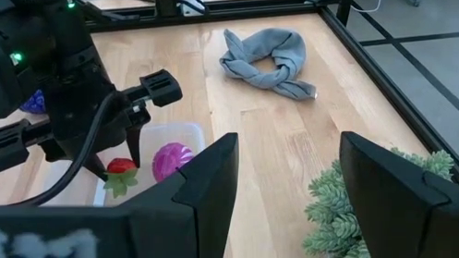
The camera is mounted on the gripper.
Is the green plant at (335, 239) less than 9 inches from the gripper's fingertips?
Yep

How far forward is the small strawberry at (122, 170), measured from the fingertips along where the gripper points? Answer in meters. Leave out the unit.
0.185

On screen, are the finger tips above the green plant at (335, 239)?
Yep

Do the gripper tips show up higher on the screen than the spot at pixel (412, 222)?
Yep

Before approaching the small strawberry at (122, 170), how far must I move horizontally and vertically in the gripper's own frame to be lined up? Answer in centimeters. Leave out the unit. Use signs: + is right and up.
[-16.6, -14.2]

